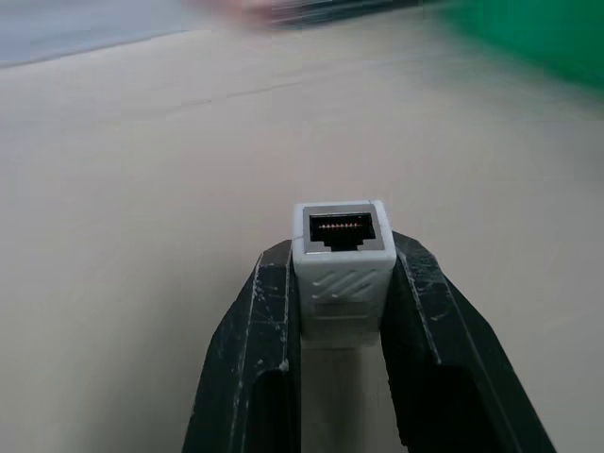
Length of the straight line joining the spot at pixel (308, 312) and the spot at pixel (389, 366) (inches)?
Around 0.8 inches.
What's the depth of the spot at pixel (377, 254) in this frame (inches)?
Around 2.9 inches.
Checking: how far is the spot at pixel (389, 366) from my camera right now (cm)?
Around 7.3 centimetres.
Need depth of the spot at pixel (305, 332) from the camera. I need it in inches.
Around 3.3 inches.
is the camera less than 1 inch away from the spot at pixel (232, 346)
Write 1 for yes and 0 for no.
0
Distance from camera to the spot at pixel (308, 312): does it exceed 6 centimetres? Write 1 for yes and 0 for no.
1
